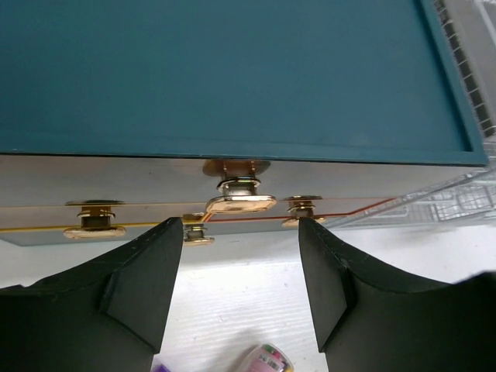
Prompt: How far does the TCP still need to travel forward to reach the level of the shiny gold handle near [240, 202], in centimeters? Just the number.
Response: 1.7

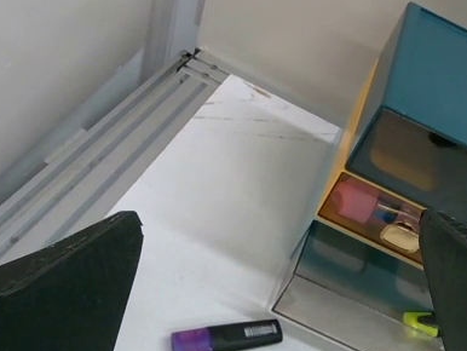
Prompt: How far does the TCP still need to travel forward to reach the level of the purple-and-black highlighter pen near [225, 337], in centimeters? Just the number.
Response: 7.1

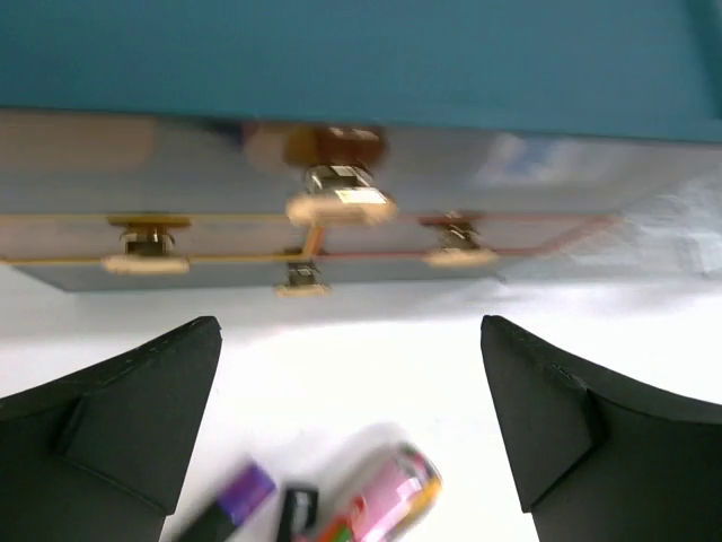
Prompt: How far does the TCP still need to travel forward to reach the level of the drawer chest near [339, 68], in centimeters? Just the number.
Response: 6.0

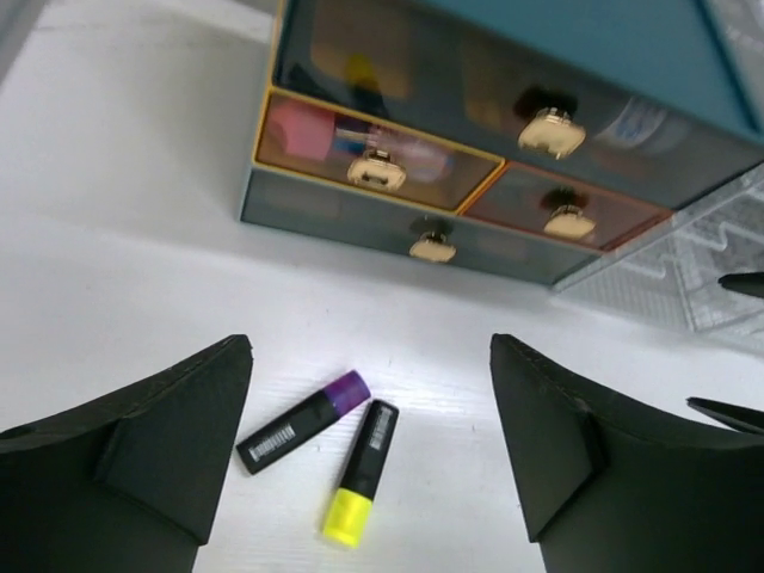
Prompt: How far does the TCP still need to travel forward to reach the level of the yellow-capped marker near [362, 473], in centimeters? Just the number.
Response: 3.0

